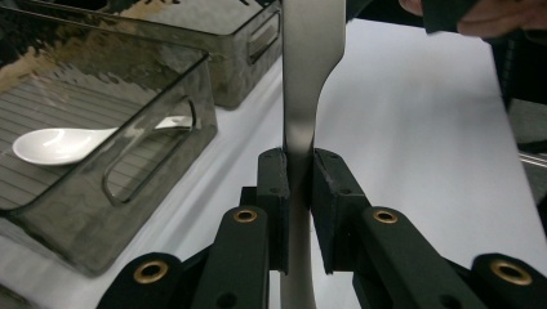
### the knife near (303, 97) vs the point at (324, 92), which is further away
The point at (324, 92).

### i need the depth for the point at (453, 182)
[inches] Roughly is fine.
9 in.

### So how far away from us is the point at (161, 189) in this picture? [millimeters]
200 mm.

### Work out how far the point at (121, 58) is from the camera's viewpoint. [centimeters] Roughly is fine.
25 cm.

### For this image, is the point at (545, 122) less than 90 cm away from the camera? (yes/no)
No.

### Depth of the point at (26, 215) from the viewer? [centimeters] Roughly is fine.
12 cm.

